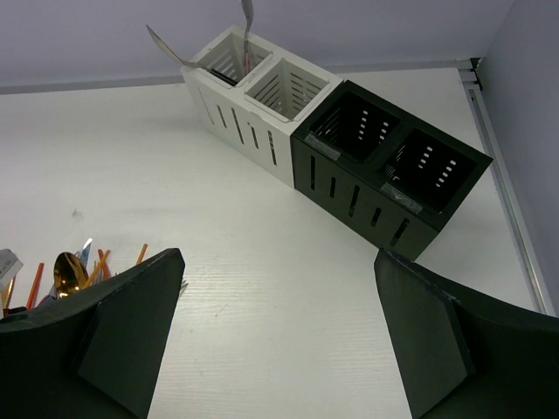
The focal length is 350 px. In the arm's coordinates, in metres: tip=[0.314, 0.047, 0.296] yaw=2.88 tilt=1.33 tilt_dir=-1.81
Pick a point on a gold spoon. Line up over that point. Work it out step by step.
Gold spoon: pixel (71, 274)
Spot straight below the gripper: (297, 337)
Gap right in the picture ≈ -0.274 m
Gap up in the picture ≈ 0.066 m
Picture right, in the arm's axes = (cos(yaw), sin(yaw)) = (cos(2.88), sin(2.88)) = (-0.966, 0.259)
Picture up, in the arm's axes = (-sin(yaw), cos(yaw)) = (-0.259, -0.966)
Move = gap right × picture right + gap up × picture up = -0.274 × (-0.966, 0.259) + 0.066 × (-0.259, -0.966) = (0.248, -0.135) m
New position = tip + move = (0.314, 0.047) + (0.248, -0.135) = (0.562, -0.088) m
Length of the move = √(0.248² + (-0.135)²) = 0.282 m
Lined up to begin with (within 0.02 m)? 0.282 ≥ 0.02, so no
